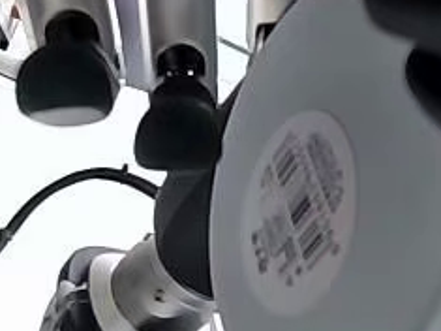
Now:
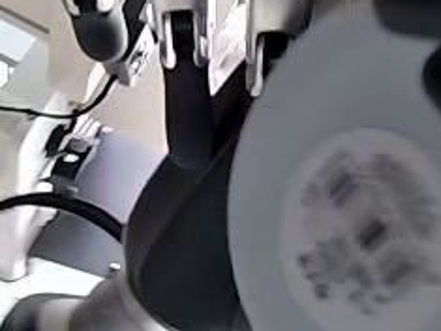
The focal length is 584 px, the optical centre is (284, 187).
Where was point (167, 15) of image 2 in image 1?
moved
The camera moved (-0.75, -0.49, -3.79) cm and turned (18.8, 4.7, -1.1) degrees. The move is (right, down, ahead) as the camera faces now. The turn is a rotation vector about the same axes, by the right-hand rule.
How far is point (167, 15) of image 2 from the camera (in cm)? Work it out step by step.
Match in image 1: it moved, so can't triangulate
Depth ~ 15.9 cm
